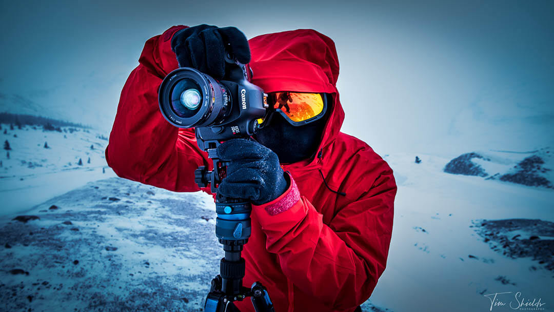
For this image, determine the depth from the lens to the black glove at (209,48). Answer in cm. 50.5 centimeters
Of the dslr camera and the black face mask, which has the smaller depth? the dslr camera
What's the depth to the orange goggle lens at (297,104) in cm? 72.7 centimeters
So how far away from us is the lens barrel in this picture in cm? 46.9 centimeters
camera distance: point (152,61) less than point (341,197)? yes
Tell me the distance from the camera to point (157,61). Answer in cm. 61.5 centimeters
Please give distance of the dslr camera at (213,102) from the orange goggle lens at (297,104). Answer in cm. 32.2 centimeters
